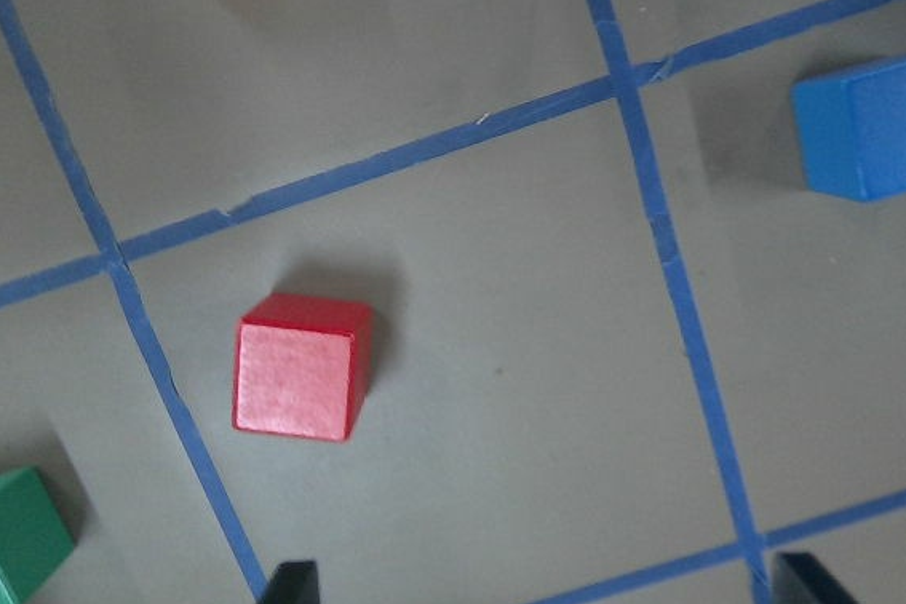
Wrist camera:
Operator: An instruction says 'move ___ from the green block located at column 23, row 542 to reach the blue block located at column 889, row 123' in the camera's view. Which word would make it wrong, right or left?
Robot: left
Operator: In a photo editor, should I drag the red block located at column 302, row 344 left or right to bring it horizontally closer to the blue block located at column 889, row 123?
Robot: right
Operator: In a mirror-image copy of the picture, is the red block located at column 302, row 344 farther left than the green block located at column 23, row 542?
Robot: yes
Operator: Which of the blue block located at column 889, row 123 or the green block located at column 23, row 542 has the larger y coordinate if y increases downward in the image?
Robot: the green block
